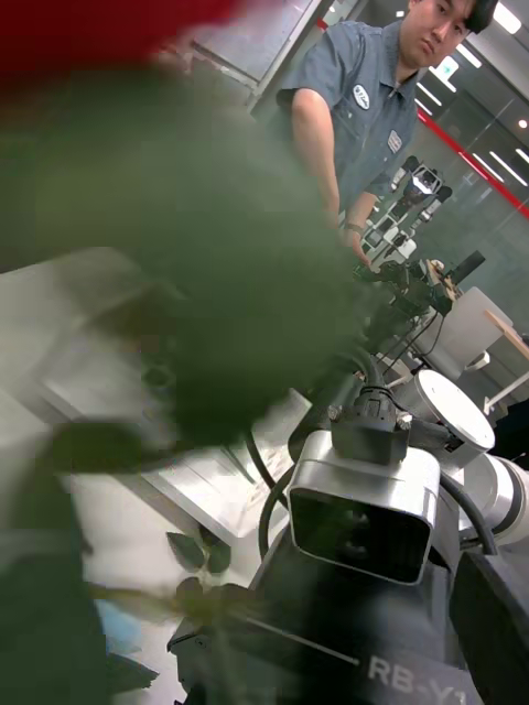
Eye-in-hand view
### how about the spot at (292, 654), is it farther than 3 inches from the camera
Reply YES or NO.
YES.

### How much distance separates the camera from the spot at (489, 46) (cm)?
347.5 centimetres from the camera.

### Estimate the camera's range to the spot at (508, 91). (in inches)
The depth is 138.6 inches.

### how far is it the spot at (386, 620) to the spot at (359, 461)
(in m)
Roughly 0.062 metres in a straight line.

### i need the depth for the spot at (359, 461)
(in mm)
I'd say 124 millimetres.

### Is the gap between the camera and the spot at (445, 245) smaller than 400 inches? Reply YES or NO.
YES.

